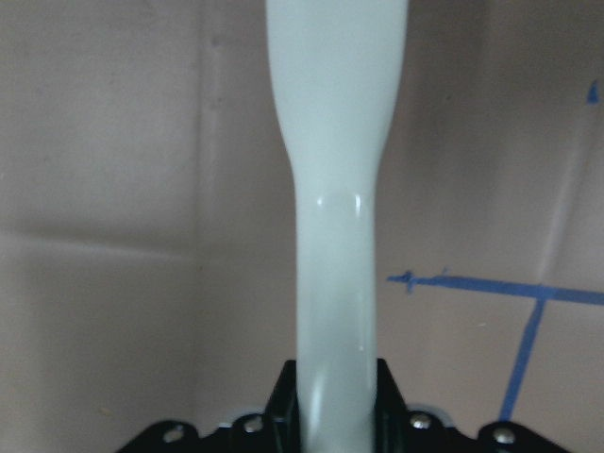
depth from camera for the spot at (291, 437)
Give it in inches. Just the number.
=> 4.6
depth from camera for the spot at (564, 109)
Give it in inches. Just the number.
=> 11.0
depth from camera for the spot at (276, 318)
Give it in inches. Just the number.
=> 12.8
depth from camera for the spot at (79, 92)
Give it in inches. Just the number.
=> 11.2
